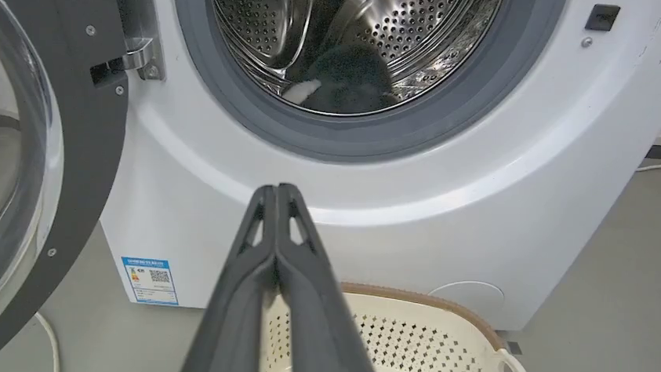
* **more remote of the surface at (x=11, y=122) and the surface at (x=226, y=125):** surface at (x=226, y=125)
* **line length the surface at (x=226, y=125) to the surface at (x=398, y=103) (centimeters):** 22.3
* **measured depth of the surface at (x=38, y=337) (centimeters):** 55.9
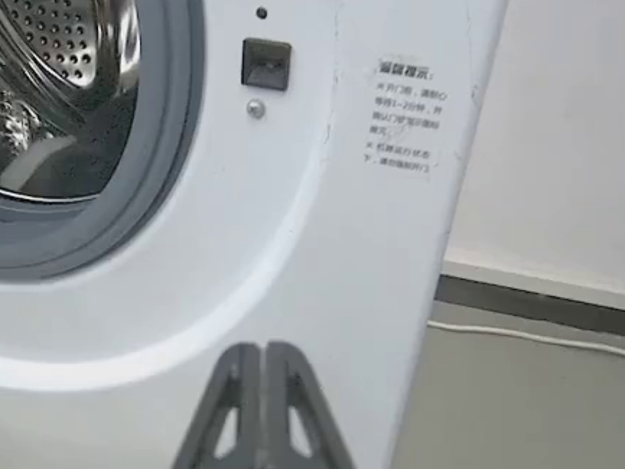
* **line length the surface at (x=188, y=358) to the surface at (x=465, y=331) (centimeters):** 62.4
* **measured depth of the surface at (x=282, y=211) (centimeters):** 41.8
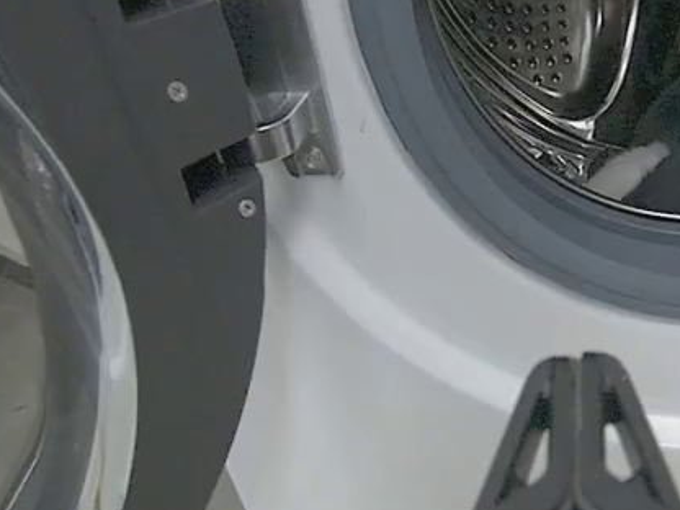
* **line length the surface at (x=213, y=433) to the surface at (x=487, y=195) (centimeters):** 18.7
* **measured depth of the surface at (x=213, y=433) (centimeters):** 42.2
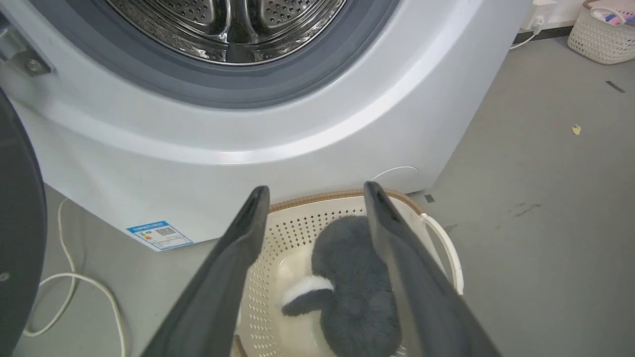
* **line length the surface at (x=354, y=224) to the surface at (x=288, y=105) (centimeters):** 23.3
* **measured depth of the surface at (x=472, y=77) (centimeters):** 34.7
